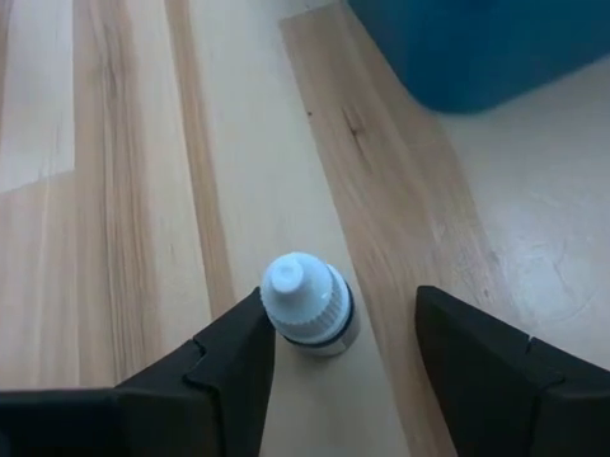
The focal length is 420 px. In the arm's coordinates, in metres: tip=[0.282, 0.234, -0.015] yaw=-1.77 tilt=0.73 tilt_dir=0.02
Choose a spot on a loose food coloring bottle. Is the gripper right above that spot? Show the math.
Loose food coloring bottle: at (306, 305)
Going straight down, the gripper lands at: (347, 301)
Gap right in the picture ≈ -0.004 m
Gap up in the picture ≈ -0.007 m
Picture right, in the arm's axes = (cos(yaw), sin(yaw)) = (cos(-1.77), sin(-1.77)) = (-0.198, -0.980)
Picture up, in the arm's axes = (-sin(yaw), cos(yaw)) = (0.980, -0.198)
Move = gap right × picture right + gap up × picture up = -0.004 × (-0.198, -0.980) + (-0.007) × (0.980, -0.198) = (-0.006, 0.005) m
Goal = tip + move = (0.282, 0.234) + (-0.006, 0.005) = (0.276, 0.239) m
Distance to move = √((-0.006)² + 0.005²) = 0.008 m
Lined up (within 0.02 m)? 0.008 < 0.02, so yes
